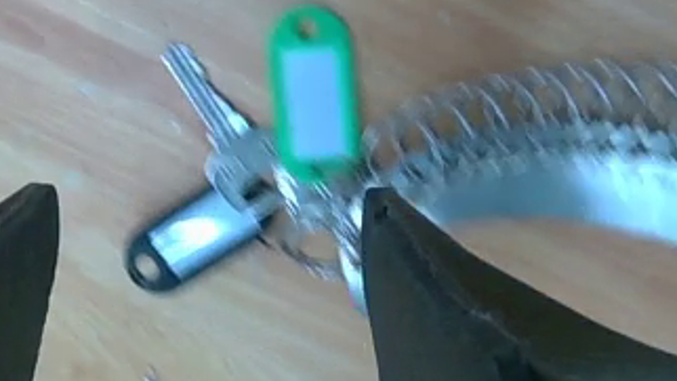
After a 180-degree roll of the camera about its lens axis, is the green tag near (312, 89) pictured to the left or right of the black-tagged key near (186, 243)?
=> left
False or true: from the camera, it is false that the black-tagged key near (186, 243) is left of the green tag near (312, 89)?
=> false
